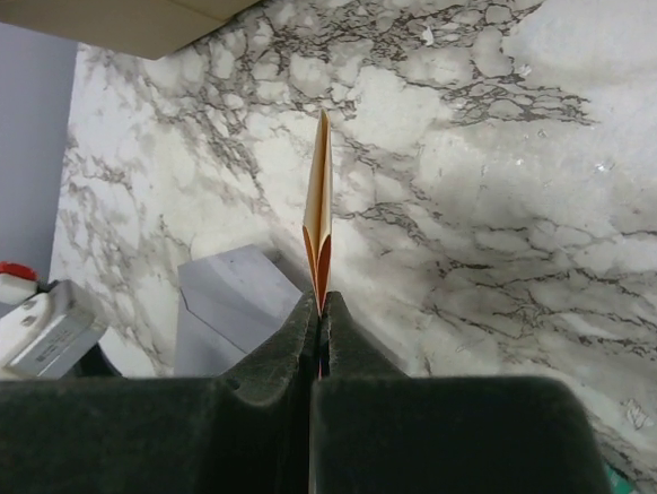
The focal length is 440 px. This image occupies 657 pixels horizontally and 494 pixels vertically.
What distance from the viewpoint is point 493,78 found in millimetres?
200

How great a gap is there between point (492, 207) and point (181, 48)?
30.0 centimetres

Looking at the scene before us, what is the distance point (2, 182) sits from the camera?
0.561m

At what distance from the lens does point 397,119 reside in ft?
0.769

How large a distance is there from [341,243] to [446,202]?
0.232 ft

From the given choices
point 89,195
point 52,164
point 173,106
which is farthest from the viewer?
point 52,164

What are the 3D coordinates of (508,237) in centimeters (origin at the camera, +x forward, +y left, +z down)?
(19.8, -8.2, -0.4)

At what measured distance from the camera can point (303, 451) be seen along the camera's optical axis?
6.5 cm

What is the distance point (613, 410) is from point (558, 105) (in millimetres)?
127

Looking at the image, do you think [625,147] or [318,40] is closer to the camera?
[625,147]

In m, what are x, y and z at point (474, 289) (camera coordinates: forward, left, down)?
(0.209, -0.070, 0.020)

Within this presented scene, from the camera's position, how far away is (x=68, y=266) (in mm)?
553

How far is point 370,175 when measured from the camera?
0.247m

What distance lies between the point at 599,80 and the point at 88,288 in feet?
1.725

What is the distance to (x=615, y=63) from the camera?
6.61 inches

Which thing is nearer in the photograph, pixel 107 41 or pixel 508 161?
pixel 508 161

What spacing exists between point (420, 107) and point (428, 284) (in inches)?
3.57

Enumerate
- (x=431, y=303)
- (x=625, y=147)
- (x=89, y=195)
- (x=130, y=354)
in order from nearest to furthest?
(x=625, y=147)
(x=431, y=303)
(x=130, y=354)
(x=89, y=195)

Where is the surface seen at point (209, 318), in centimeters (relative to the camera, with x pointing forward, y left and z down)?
(35.4, 9.4, 5.6)

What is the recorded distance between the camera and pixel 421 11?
0.223 metres

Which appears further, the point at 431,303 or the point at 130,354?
the point at 130,354

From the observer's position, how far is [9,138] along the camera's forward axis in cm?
54.7

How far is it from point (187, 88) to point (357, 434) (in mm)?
382
